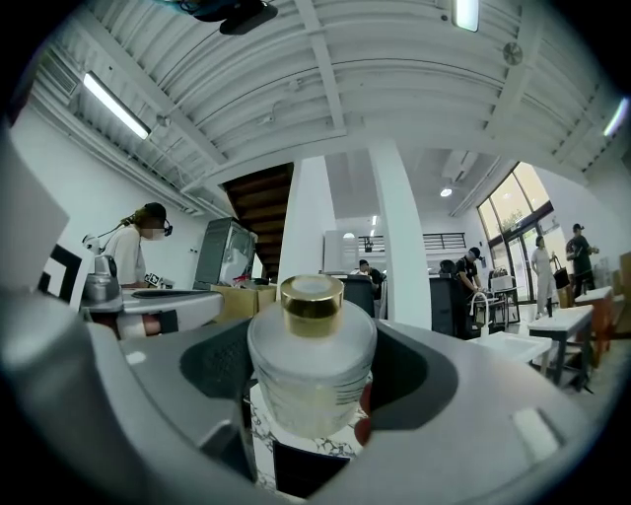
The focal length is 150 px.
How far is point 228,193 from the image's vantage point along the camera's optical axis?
2174 millimetres

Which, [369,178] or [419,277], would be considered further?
[369,178]

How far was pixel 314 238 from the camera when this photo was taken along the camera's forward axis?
6.285 feet

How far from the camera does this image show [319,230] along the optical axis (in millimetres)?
2212

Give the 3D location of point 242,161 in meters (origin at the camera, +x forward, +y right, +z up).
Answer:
(1.583, -0.909, 1.080)

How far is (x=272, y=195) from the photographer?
7.056 feet

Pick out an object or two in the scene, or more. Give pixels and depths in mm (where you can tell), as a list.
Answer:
- gold cap (313, 293): 61 mm
- frosted glass bottle (311, 366)

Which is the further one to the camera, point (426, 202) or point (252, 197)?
point (426, 202)

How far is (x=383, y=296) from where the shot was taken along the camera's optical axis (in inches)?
56.47

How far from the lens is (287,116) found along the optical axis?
1274 mm

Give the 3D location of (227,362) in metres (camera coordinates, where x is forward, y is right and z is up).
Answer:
(0.054, -0.041, -0.053)

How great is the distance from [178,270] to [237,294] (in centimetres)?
250.8

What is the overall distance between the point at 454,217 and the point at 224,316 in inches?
295.08

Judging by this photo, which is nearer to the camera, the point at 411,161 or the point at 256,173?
the point at 256,173

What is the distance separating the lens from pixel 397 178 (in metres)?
0.95

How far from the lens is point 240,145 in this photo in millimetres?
1599

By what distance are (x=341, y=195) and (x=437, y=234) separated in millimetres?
4057

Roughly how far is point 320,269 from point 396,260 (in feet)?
4.67
